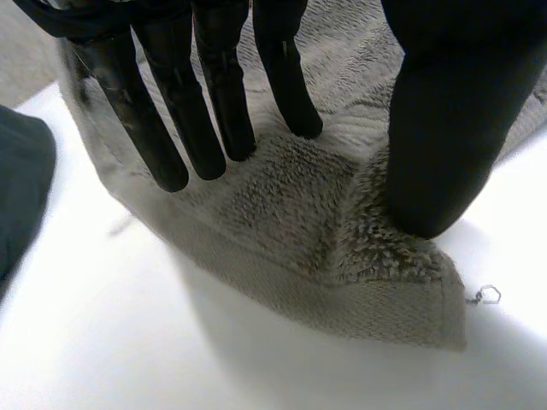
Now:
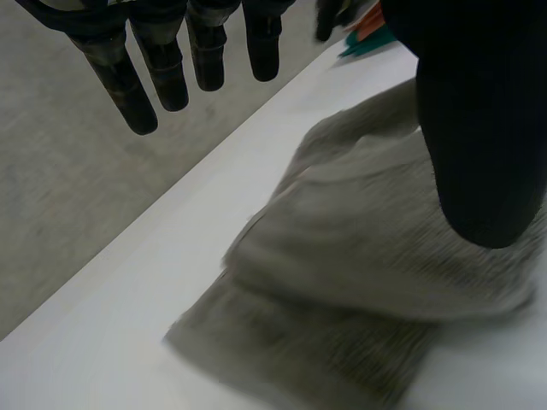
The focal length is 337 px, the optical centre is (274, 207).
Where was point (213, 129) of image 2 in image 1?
out of view
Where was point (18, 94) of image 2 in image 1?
out of view
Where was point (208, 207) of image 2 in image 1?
out of view
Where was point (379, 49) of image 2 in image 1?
out of view
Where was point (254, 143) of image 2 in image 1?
out of view
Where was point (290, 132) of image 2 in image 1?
out of view
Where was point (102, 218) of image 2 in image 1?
out of view
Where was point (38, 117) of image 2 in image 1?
out of view
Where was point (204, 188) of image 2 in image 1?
out of view
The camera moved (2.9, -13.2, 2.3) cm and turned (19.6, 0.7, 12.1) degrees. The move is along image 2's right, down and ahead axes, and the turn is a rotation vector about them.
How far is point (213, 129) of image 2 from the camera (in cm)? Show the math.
In image 1: out of view, so can't triangulate
Depth by eye: about 78.0 cm
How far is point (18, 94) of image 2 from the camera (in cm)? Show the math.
In image 1: out of view, so can't triangulate
Depth by eye: about 57.1 cm
